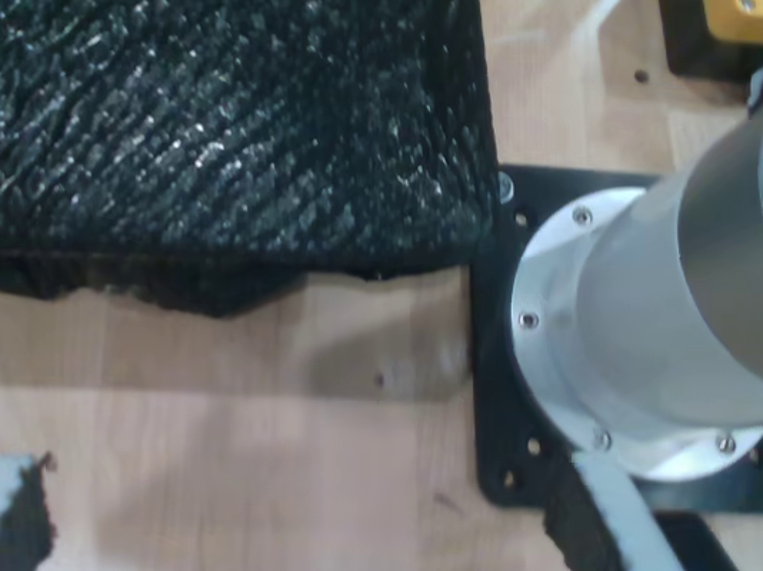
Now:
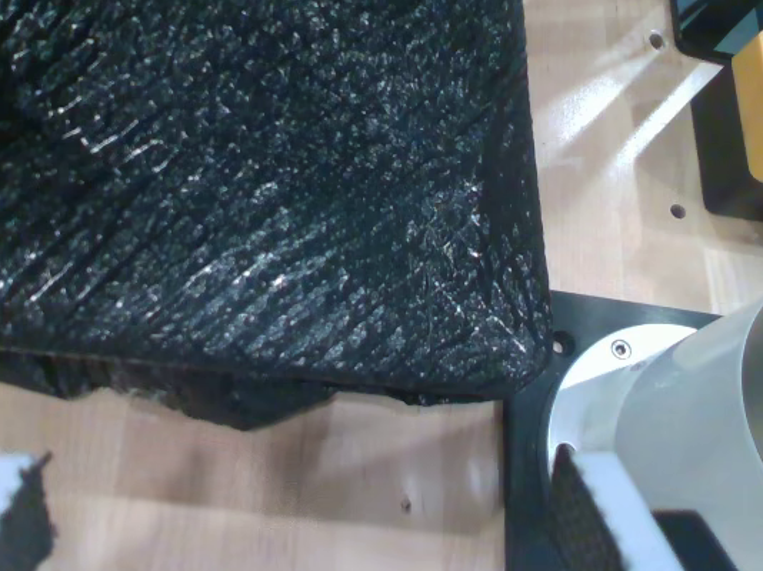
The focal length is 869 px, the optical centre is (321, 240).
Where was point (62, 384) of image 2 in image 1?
[41, 287]
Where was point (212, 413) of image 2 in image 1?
[184, 303]
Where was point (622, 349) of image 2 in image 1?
[583, 216]
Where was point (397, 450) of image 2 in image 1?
[370, 327]
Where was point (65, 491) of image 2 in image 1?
[54, 388]
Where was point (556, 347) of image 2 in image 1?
[519, 219]
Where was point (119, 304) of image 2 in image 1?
[74, 201]
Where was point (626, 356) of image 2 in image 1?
[587, 222]
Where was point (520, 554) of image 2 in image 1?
[491, 414]
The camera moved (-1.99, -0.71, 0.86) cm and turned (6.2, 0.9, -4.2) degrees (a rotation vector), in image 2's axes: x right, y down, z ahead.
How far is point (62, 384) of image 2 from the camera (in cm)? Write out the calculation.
In image 1: (41, 287)
Lens distortion: small
Without the rotation = (41, 287) rotated by (-6.2, -0.9, 4.2) degrees = (17, 361)
Parallax in x = 17 - 62 = -45 px
Pixels from centre = 17 - 321 = -304 px
Depth = (focal length * move right - pixels from centre * move ahead) / parallax = (869 * (-1.99) - (-304) * 0.86) / (-45) = (-1729.31 - (-261.44)) / (-45) = -1467.87 / (-45) = 32.6 cm
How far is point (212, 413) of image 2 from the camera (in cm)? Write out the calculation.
In image 1: (184, 303)
Lens distortion: small
Without the rotation = (184, 303) rotated by (-6.2, -0.9, 4.2) degrees = (160, 388)
Parallax in x = 160 - 212 = -52 px
Pixels from centre = 160 - 321 = -161 px
Depth = (focal length * move right - pixels from centre * move ahead) / parallax = (869 * (-1.99) - (-161) * 0.86) / (-52) = (-1729.31 - (-138.46)) / (-52) = -1590.85 / (-52) = 30.6 cm
